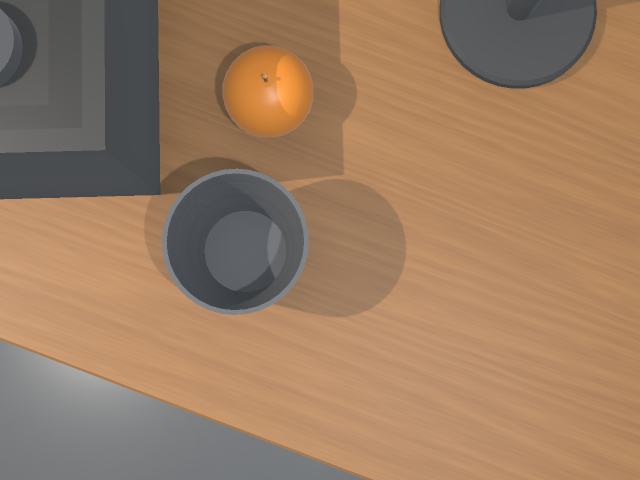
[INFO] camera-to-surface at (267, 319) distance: 0.64 m
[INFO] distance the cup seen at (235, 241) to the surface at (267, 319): 0.06 m
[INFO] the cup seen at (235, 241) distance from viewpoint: 0.64 m
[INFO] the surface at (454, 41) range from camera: 0.64 m
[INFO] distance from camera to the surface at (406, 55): 0.65 m
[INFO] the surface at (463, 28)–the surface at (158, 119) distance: 0.23 m
